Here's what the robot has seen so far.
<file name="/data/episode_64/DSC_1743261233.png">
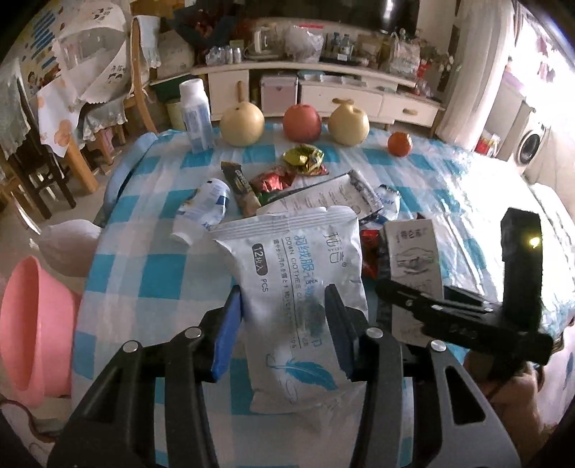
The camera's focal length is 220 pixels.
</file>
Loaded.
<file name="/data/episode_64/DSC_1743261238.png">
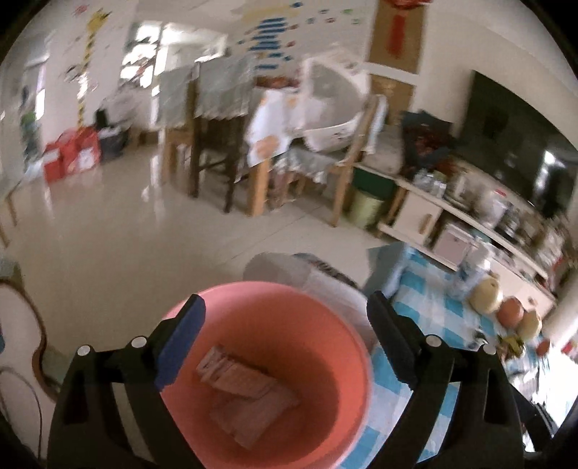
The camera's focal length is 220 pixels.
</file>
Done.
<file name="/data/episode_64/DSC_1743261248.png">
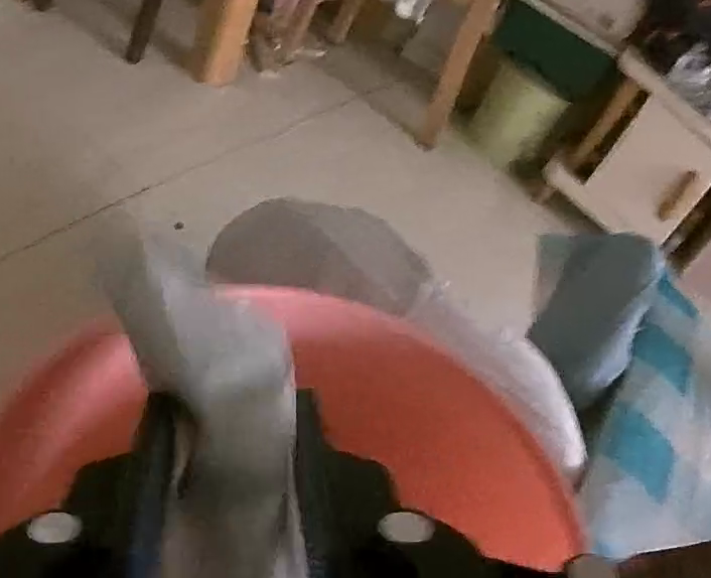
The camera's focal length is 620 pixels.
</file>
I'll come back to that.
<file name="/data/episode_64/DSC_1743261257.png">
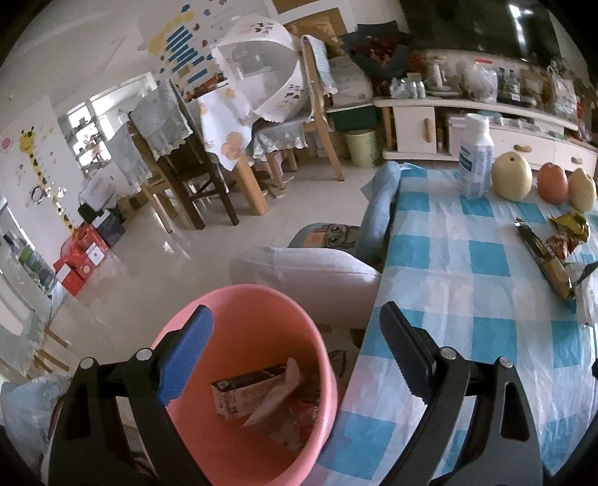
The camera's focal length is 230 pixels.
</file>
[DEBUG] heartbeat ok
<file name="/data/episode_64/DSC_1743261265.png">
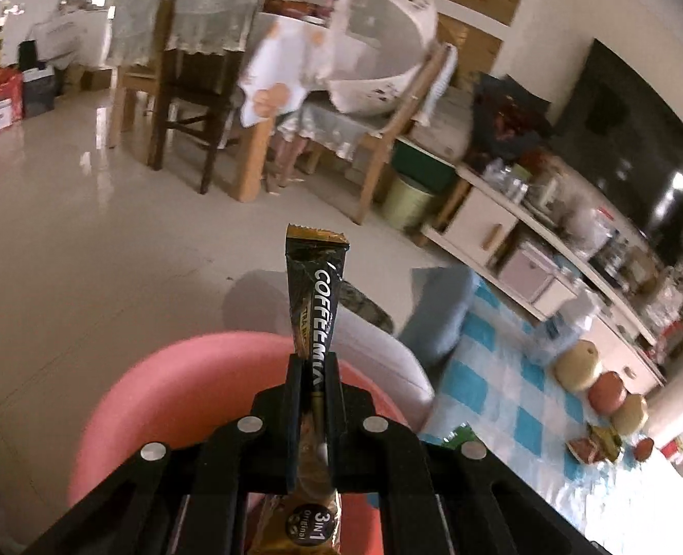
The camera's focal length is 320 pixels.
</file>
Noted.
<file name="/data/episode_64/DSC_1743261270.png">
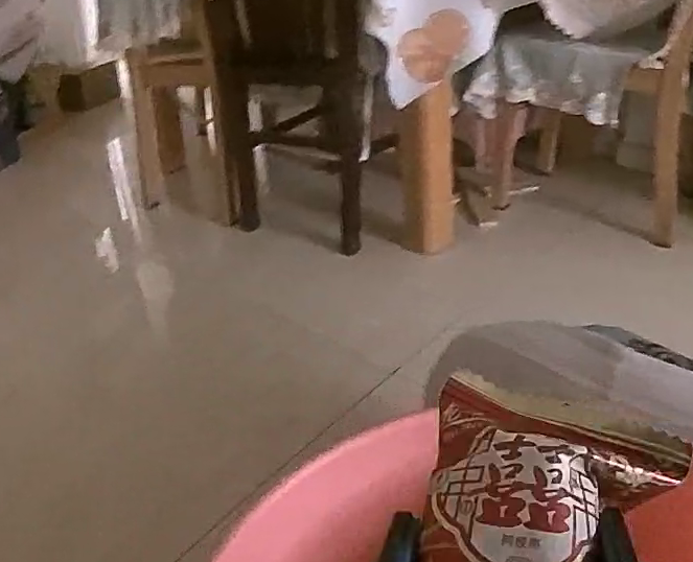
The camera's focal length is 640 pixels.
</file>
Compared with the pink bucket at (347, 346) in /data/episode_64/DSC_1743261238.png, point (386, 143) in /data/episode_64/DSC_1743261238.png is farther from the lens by 1096 mm.
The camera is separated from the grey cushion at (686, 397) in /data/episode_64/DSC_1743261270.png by 280 mm.
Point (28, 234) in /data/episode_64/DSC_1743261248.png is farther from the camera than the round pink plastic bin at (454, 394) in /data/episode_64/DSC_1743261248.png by 575 mm.
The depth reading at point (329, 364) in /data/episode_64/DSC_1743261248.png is 238 mm.
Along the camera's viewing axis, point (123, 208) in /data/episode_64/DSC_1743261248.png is 919 mm out.
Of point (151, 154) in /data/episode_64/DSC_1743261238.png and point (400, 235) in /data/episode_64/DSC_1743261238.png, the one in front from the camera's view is point (400, 235) in /data/episode_64/DSC_1743261238.png.
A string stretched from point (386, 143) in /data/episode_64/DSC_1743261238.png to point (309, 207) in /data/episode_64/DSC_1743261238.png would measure 740 mm.
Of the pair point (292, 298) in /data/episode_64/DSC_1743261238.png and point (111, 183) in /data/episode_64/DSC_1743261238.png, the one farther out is point (111, 183) in /data/episode_64/DSC_1743261238.png.
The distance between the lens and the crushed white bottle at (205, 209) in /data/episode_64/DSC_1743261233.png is 247 mm.
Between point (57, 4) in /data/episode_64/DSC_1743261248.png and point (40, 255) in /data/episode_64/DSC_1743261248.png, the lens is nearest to point (40, 255) in /data/episode_64/DSC_1743261248.png.
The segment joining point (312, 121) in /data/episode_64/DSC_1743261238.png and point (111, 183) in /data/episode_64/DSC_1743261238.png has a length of 1765 mm.
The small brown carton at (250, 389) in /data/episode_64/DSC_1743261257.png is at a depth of 263 mm.
